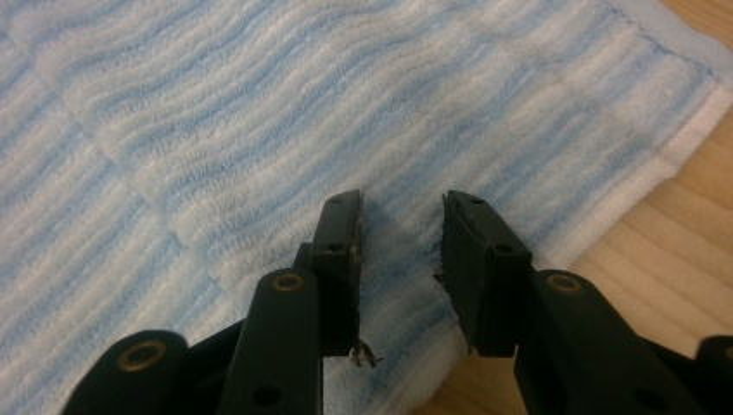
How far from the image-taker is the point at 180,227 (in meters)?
0.11

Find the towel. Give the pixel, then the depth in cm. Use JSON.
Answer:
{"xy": [260, 111], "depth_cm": 12.4}

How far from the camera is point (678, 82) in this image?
12.6cm

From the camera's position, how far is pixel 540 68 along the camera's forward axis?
5.07 inches

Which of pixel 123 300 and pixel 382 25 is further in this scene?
pixel 382 25

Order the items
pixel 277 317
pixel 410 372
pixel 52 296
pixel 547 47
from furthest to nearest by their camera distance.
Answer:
pixel 547 47, pixel 52 296, pixel 410 372, pixel 277 317

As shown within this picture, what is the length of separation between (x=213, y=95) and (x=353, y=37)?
2.07 inches

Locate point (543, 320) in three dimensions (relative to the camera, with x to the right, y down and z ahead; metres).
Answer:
(0.030, 0.019, 0.063)

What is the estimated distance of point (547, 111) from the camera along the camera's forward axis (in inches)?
4.95

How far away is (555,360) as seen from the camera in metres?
0.06

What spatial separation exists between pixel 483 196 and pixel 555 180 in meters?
0.04

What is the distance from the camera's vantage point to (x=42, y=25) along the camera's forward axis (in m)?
0.14

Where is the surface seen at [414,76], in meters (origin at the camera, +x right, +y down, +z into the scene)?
(0.014, -0.039, 0.113)

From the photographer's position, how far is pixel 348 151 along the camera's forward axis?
0.11 meters

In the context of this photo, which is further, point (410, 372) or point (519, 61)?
point (519, 61)

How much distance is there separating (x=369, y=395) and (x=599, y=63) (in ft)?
0.43

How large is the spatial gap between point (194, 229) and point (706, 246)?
6.00 inches

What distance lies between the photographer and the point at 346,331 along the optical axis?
75 millimetres
